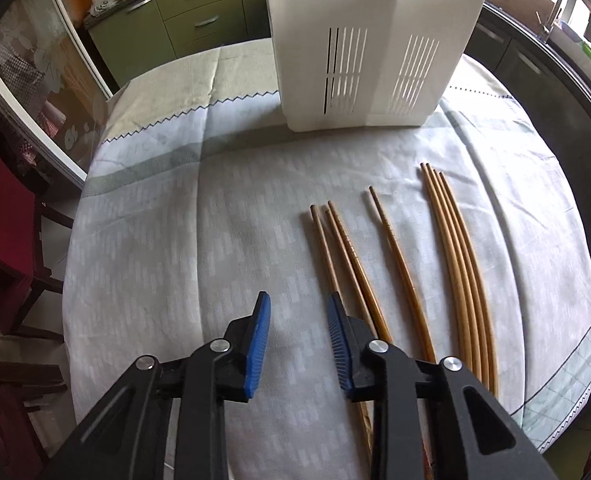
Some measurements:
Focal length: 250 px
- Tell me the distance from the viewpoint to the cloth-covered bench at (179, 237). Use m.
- 0.165 m
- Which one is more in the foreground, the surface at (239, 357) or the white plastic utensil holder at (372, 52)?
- The surface at (239, 357)
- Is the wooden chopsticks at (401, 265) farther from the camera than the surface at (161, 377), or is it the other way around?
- The wooden chopsticks at (401, 265)
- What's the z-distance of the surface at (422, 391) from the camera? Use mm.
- 64 mm
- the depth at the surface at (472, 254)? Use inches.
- 5.9 in
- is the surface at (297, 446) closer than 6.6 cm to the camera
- No
